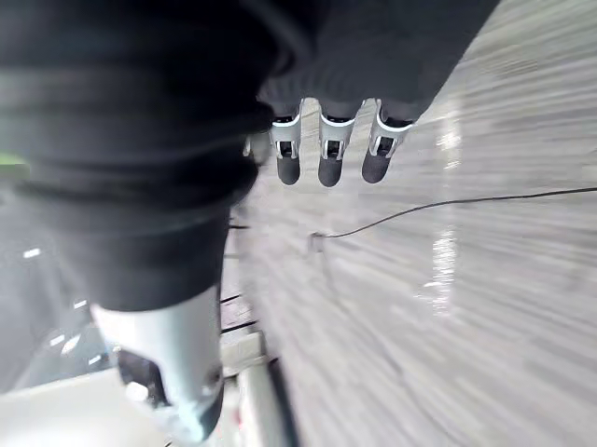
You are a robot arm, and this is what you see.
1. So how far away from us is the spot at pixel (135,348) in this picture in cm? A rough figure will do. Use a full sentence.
The camera is separated from the spot at pixel (135,348) by 10 cm.
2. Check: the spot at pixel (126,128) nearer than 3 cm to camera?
no
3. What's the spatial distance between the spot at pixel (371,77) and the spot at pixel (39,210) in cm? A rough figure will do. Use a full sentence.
Going straight from the spot at pixel (371,77) to the spot at pixel (39,210) covers 9 cm.
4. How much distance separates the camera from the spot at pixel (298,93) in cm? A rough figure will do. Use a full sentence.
The image puts the spot at pixel (298,93) at a depth of 8 cm.
